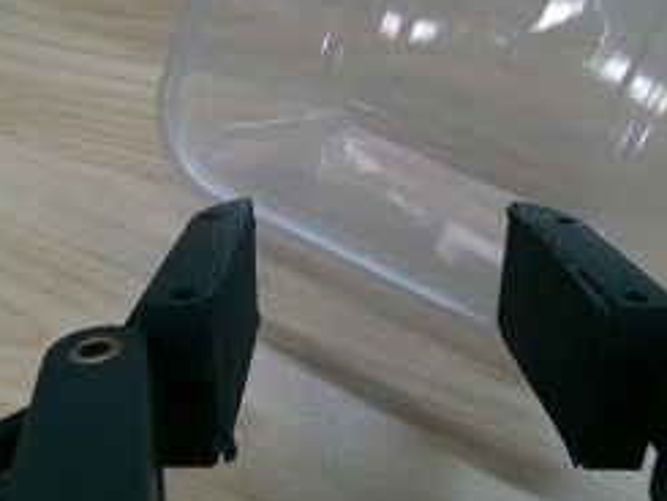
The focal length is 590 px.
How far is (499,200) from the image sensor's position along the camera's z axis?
0.538 feet

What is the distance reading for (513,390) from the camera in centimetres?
13.2

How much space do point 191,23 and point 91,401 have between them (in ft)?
0.529

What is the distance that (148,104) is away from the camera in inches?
6.72

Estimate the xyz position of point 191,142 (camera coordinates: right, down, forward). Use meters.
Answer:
(-0.040, -0.030, 0.165)

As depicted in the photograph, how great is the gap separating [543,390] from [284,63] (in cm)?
13.2

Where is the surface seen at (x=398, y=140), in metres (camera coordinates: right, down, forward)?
(0.019, -0.032, 0.172)

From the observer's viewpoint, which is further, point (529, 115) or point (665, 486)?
point (529, 115)

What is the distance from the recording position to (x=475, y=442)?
125 mm

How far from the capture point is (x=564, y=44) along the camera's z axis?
19.1cm

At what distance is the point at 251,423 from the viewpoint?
12.3cm

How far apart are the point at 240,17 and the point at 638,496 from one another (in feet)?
0.569

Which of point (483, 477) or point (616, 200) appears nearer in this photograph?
point (483, 477)

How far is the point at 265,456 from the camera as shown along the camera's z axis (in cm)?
12.0

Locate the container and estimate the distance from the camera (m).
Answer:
[515,77], 0.185 m

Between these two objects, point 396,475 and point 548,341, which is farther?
point 396,475

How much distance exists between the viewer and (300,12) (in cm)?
19.5

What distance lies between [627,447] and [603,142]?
0.122 metres
